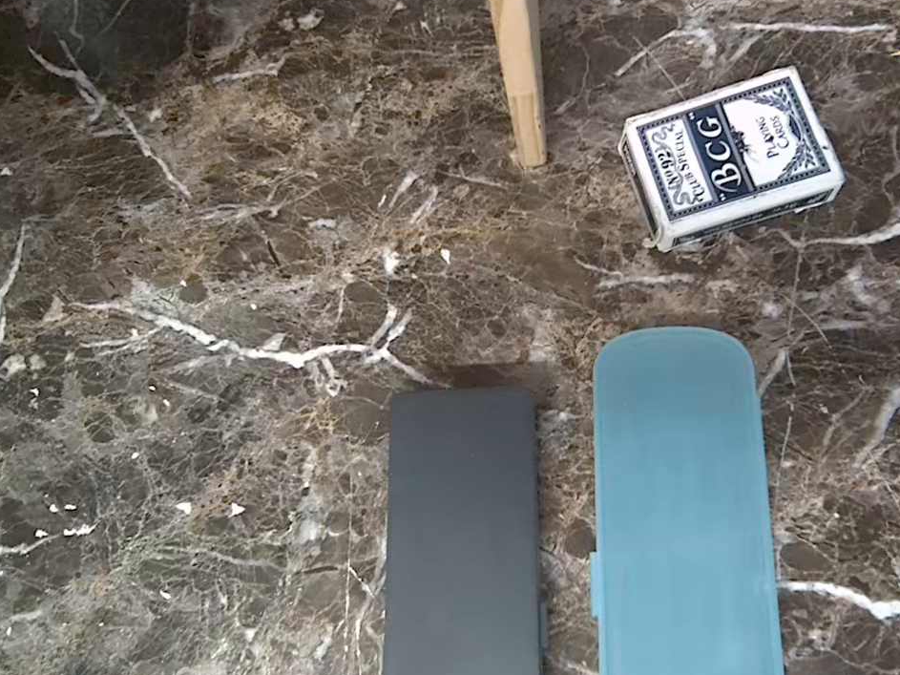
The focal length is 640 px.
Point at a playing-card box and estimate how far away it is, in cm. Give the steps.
Pixel: (734, 158)
Opposite edges: (639, 189), (824, 129)
Size in the image = sqrt((824 - 639)**2 + (189 - 129)**2) = 194 px
Actual size ~ 9.5 cm
Depth = focal length * actual size / size in the image = 640 * 9.5 / 194 = 31.3 cm
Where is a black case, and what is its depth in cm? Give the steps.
Pixel: (461, 646)
Opposite edges: (384, 648), (543, 651)
Size in the image = sqrt((543 - 384)**2 + (651 - 648)**2) = 159 px
Actual size ~ 6.9 cm
Depth = focal length * actual size / size in the image = 640 * 6.9 / 159 = 27.8 cm
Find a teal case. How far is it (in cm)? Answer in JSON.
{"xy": [683, 613], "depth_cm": 27.4}
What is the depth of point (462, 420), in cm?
29.9
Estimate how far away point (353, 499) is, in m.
0.321
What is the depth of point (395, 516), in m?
0.293
